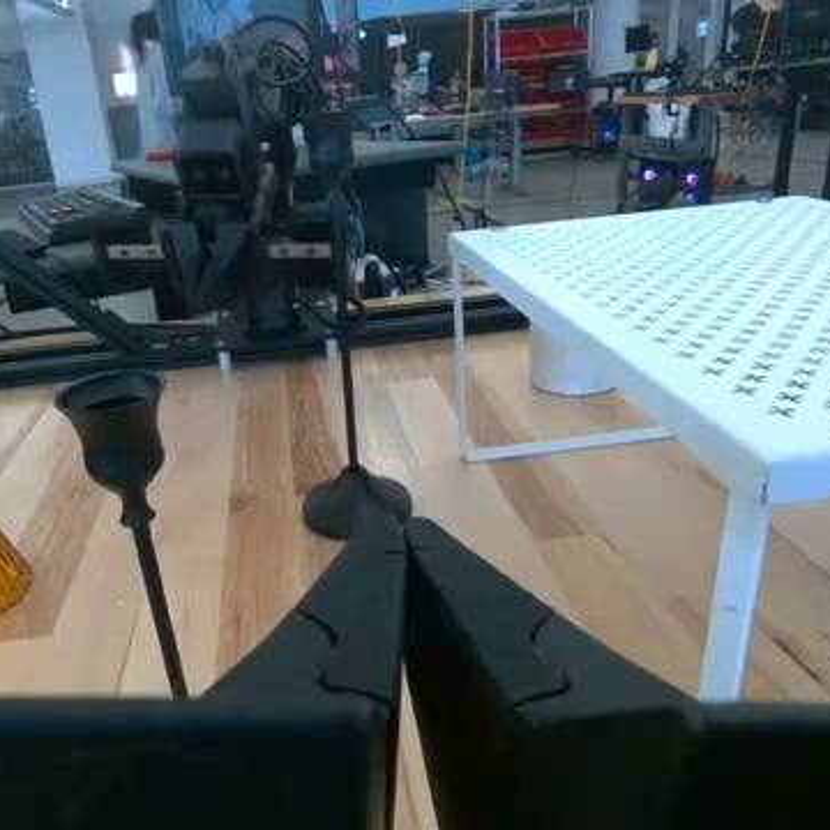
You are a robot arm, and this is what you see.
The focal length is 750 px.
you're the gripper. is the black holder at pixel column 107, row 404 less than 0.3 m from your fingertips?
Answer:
Yes.
